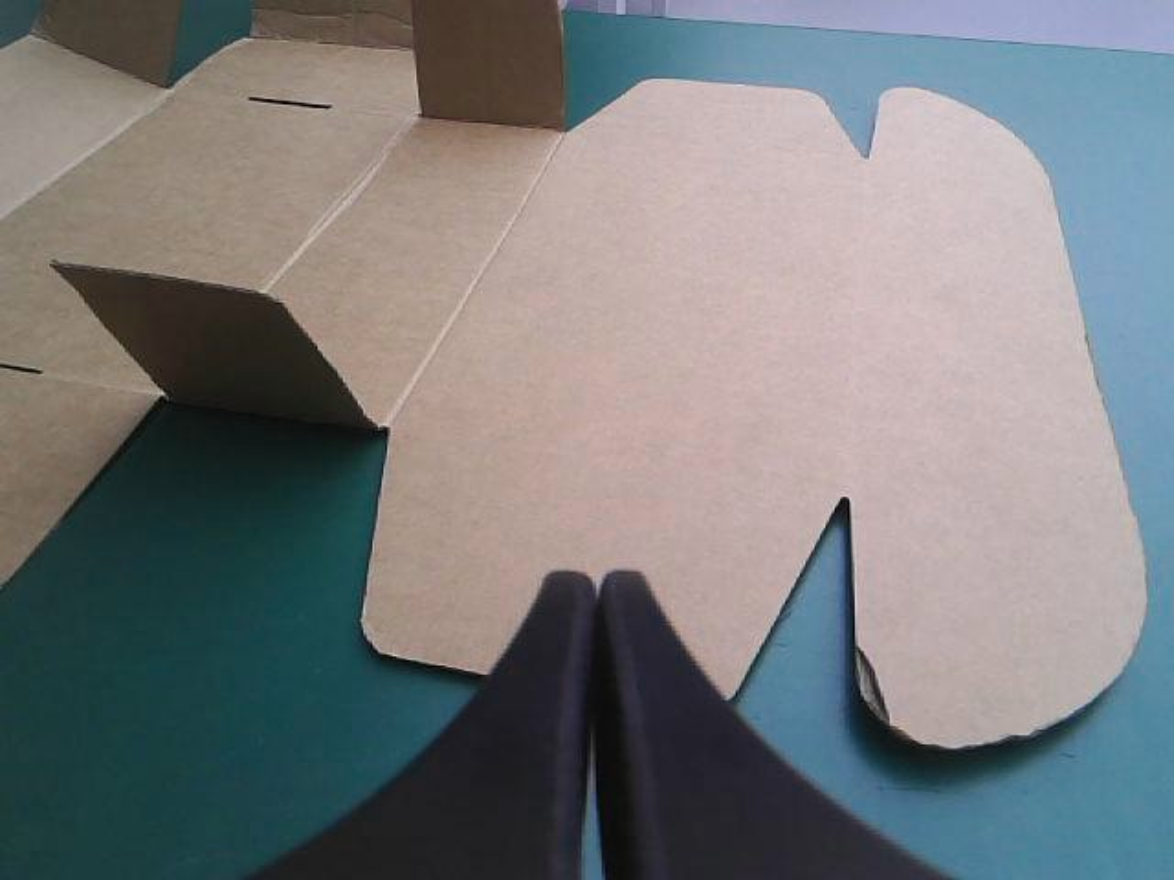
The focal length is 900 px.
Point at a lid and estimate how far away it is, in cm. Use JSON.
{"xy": [734, 349], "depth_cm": 40.8}
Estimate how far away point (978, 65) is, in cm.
63.1
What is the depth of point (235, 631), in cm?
29.9
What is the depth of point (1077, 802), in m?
0.253
